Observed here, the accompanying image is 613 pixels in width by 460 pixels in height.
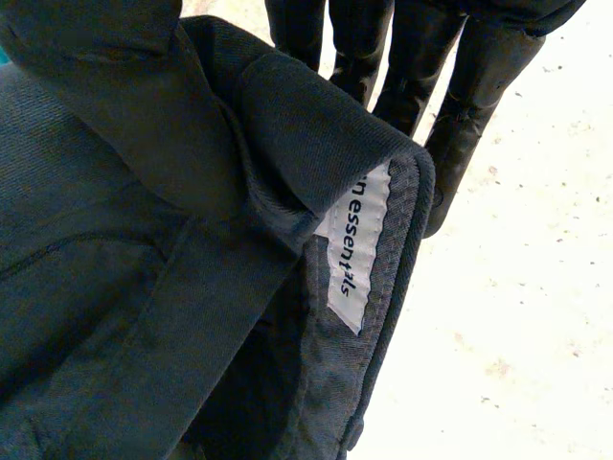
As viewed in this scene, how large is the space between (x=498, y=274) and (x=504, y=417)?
22.2cm

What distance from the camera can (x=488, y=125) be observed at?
590mm

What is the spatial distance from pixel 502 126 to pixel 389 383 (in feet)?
1.508

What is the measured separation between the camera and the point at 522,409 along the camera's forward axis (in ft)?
1.876

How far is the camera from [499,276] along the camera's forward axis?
585 millimetres

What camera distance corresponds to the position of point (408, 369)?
2.084 feet

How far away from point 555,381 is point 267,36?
2.530 ft

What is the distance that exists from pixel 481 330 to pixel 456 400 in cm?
12.3

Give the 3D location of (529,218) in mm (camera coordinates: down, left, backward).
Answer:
(-13, -344, -570)

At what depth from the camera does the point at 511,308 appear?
578mm

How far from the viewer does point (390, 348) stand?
25.50 inches

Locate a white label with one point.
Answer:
[354, 249]

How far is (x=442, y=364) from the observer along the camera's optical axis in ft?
2.018

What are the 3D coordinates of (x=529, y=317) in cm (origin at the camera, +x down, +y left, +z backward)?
(13.8, -34.3, -56.9)

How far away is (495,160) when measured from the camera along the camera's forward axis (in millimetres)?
587
